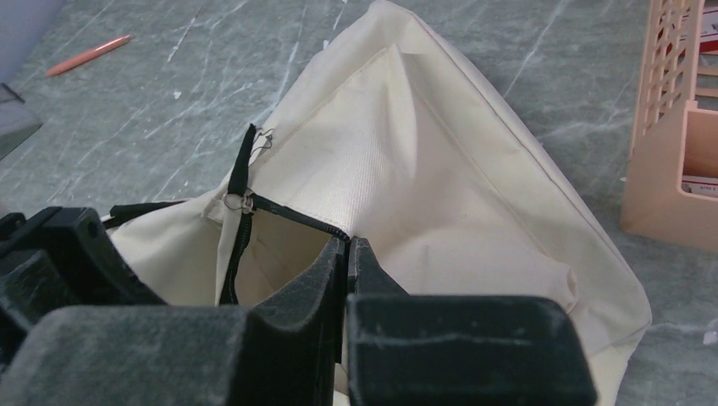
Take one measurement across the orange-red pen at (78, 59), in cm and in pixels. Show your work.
Actual span ≈ 14.5 cm
Endpoints: (45, 75), (130, 36)
Span in the image = sqrt((130 - 45)^2 + (75 - 36)^2) = 94 px
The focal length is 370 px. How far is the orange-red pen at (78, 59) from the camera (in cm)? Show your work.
Distance from the camera = focal length * actual span / span in the image = 370 * 14.5 / 94 = 57.1 cm
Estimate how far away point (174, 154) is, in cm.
44.2
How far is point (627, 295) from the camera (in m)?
0.24
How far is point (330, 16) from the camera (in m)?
0.46
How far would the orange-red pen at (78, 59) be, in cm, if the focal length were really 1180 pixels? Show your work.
Distance from the camera = focal length * actual span / span in the image = 1180 * 14.5 / 94 = 182.0 cm
